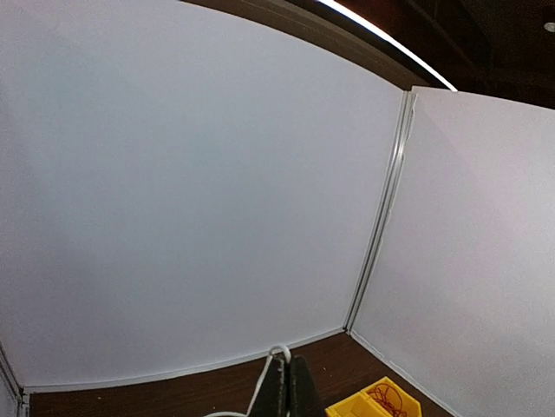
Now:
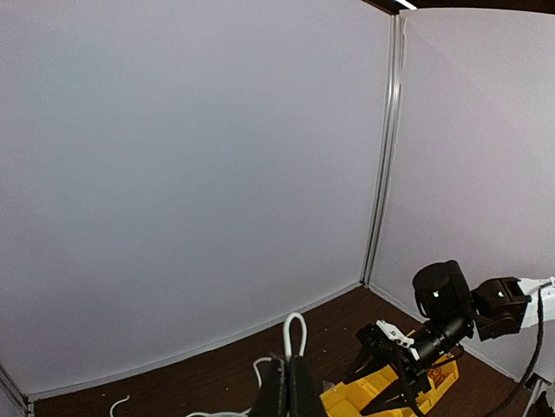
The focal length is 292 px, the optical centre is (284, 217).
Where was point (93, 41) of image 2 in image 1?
[143, 85]
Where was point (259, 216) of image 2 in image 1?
[262, 261]
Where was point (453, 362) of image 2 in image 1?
[418, 405]
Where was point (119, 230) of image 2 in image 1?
[140, 256]
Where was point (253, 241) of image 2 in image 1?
[254, 282]
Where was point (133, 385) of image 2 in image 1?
[125, 393]
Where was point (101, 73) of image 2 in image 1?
[147, 116]
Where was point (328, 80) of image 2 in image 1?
[339, 147]
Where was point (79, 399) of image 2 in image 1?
[73, 398]
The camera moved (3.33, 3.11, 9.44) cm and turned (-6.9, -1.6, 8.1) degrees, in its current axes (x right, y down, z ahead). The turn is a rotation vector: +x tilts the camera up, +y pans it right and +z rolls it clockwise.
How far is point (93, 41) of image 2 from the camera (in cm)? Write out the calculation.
Same point in image 1: (143, 85)
Lens distortion: too large to triangulate
Depth ≈ 37.1 cm
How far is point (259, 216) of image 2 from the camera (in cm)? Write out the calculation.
Same point in image 1: (262, 261)
Lens distortion: small
Without the rotation = (262, 261) rotated by (6.9, 1.6, -8.1) degrees = (274, 228)
Parallax in x = 274 − 259 = 15 px
Pixels from centre = 274 − 284 = -10 px
Depth = (focal length × move right − pixels from centre × move ahead) ÷ parallax = (292 × 3.33 − (-10) × 9.44) ÷ 15 = (972.36 − (-94.4)) ÷ 15 = 1066.76 ÷ 15 = 71.1 cm
